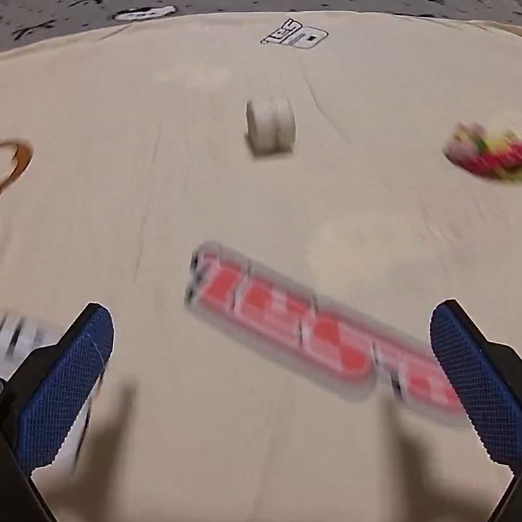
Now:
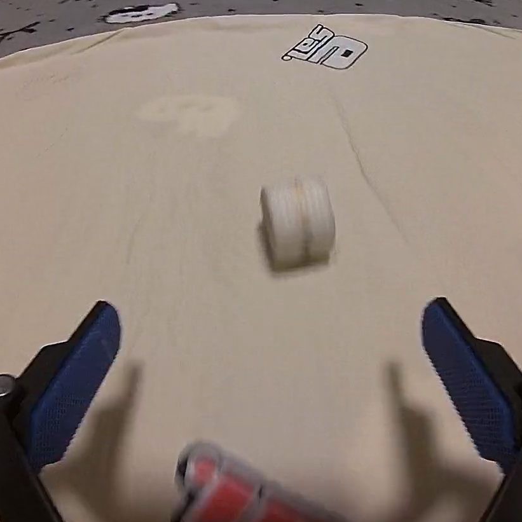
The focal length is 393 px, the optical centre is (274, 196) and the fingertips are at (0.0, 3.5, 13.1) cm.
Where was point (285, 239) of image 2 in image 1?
[263, 132]
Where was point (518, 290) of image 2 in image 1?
[434, 174]
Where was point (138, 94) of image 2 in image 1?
[149, 66]
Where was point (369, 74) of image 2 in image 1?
[329, 52]
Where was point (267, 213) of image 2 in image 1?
[251, 118]
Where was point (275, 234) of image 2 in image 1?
[256, 129]
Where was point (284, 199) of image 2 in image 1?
[262, 107]
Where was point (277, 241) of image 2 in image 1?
[257, 134]
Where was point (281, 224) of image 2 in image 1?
[260, 122]
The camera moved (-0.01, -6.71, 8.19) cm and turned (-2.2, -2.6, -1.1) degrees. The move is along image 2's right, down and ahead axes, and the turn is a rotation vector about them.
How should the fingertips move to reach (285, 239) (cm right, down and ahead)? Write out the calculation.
In image 1: (263, 132)
Lens distortion: small
Corrected for the turn = (263, 132) rotated by (2.2, 2.6, 1.1) degrees = (282, 116)
Disparity in y = 116 - 239 = -123 px
Pixels from centre = 116 - 196 = -80 px
Depth = (focal length * move down - pixels from centre * move ahead) / disparity = (393 * (-6.71) - (-80) * 8.19) / (-123) = (-2637.03 - (-655.2)) / (-123) = -1981.83 / (-123) = 16.1 cm
Right of the camera = (x - centre x) * depth / focal length = (285 - 274) * 16.1 / 393 = 0.5 cm
Down from the camera = (y - centre y) * depth / focal length = (239 - 196) * 16.1 / 393 = 1.8 cm
From the fingertips = (right, down, depth) - fingertips = (0.5, 1.8, 16.1) - (0.0, 3.5, 13.1) = (0.5, -1.7, 3.0) cm
Between the fingers? no
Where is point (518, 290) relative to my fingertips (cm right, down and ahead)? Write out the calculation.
In image 1: (434, 174)
Lens distortion: too large to triangulate
Depth by eye ~ 15.9 cm
Right of the camera ~ 11.8 cm
Down from the camera ~ 4.5 cm
From the fingertips = (right, down, depth) - fingertips = (11.8, 4.5, 15.9) - (0.0, 3.5, 13.1) = (11.8, 1.0, 2.8) cm
Between the fingers? no
